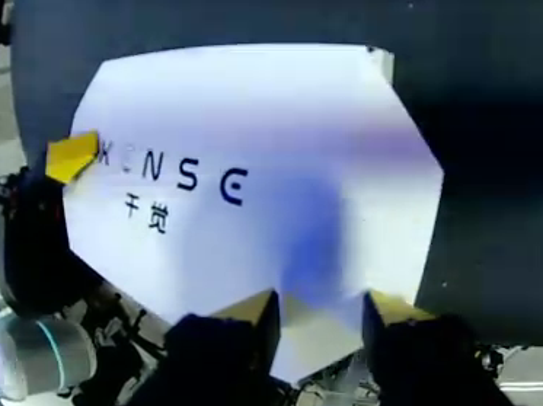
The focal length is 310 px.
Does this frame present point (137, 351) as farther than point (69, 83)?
Yes

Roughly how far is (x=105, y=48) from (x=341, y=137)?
254mm

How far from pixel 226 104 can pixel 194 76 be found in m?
0.03

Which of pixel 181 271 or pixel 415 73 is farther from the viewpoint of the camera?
pixel 181 271

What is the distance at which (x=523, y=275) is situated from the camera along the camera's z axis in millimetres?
139

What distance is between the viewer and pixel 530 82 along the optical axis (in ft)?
0.33

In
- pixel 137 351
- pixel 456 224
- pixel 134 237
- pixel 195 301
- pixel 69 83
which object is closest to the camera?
pixel 456 224

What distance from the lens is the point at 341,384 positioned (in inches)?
36.59

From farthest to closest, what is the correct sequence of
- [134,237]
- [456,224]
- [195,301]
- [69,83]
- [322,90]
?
[69,83] > [134,237] > [195,301] > [456,224] > [322,90]

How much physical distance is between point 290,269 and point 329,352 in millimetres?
44

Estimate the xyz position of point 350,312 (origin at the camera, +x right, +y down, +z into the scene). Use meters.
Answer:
(0.032, 0.047, 0.121)

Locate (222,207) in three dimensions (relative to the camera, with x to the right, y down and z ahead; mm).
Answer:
(-25, 2, 153)

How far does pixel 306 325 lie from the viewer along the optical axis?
0.421 feet

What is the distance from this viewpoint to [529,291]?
140 mm

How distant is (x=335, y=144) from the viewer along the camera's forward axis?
0.404 feet

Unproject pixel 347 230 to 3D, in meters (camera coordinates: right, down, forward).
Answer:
(0.031, 0.012, 0.125)

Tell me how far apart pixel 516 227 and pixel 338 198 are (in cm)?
11.1

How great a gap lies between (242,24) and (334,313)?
6.62 inches

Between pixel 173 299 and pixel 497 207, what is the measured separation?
199 mm

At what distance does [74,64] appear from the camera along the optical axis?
273 millimetres

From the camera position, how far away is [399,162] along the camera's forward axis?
0.11 metres

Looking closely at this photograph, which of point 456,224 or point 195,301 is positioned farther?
point 195,301

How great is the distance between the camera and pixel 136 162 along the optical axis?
0.18 m
